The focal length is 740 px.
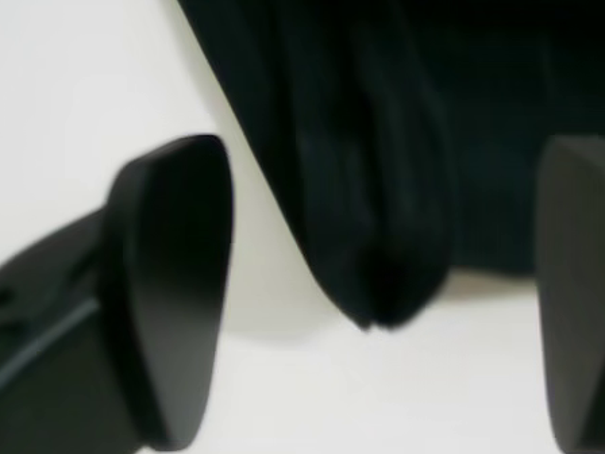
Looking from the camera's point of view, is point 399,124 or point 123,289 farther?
point 399,124

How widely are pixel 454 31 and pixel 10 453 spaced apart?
18.2cm

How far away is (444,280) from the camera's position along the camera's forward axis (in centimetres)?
20.9

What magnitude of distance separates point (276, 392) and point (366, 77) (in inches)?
3.96

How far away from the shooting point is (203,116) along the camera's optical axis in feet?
0.828

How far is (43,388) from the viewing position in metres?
0.079

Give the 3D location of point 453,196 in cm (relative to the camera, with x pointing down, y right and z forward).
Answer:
(-0.9, 4.4, 21.1)

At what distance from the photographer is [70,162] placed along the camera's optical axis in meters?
0.272

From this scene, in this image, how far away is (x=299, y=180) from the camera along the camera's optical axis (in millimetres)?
231

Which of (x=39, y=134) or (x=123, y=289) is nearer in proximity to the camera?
(x=123, y=289)

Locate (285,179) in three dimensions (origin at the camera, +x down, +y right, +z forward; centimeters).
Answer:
(-1.5, -0.4, 23.3)

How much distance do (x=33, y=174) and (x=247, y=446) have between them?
5.01 inches

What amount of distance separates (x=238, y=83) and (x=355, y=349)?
9.6cm

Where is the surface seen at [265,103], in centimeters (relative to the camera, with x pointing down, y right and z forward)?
(-4.0, -1.1, 24.2)

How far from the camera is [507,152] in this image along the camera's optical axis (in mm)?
207

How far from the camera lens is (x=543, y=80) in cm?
20.8

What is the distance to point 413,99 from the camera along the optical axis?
221 millimetres

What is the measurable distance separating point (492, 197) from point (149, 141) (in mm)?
120

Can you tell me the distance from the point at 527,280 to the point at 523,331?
0.047 ft

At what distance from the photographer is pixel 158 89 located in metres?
0.262
